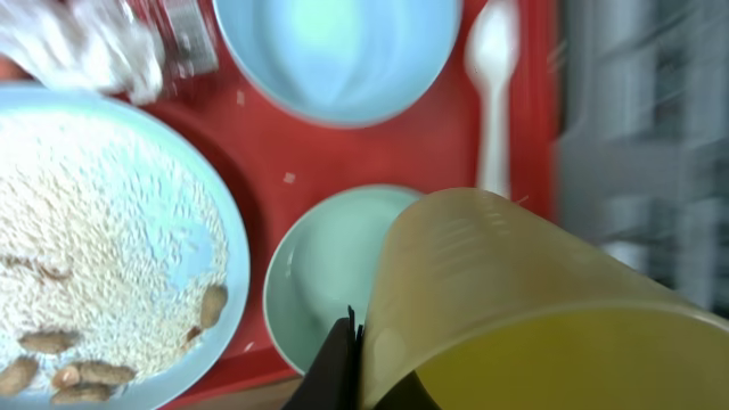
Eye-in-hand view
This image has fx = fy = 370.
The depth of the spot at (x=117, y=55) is 16 centimeters.
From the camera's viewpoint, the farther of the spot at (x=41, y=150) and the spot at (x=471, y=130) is the spot at (x=471, y=130).
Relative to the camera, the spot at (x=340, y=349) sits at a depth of 7 centimeters.
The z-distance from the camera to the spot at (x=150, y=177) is 20 centimeters.
